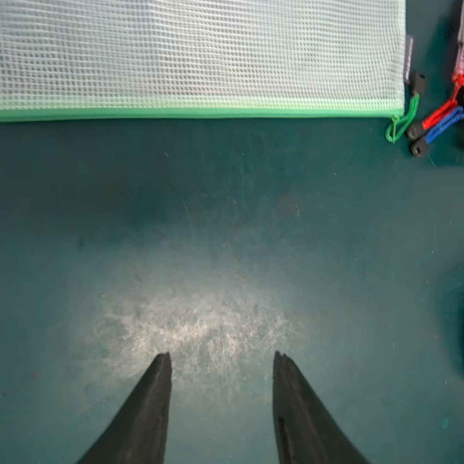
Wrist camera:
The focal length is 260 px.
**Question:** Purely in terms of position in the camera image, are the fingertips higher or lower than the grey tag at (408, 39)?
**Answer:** Lower.

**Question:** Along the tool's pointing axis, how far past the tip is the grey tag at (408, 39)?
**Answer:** 17.2 centimetres.

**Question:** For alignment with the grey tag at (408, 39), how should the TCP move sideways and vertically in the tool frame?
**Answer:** Right 13.7 centimetres; up 11.8 centimetres.

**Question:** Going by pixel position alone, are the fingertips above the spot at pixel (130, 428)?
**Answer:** Yes.

